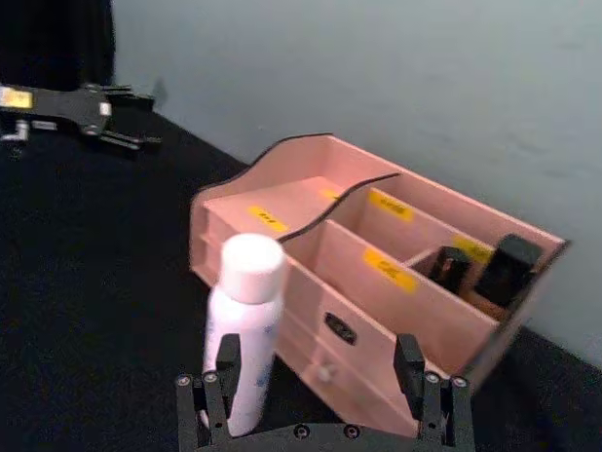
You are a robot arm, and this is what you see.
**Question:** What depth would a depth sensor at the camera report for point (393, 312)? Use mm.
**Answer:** 313 mm

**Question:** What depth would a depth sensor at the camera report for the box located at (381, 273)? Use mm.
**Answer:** 312 mm

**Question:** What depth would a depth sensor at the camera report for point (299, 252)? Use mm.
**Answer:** 340 mm

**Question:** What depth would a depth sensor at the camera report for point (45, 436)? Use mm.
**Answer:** 245 mm

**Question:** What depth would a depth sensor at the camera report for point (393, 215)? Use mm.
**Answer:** 363 mm

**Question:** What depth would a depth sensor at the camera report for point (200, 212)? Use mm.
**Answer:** 380 mm

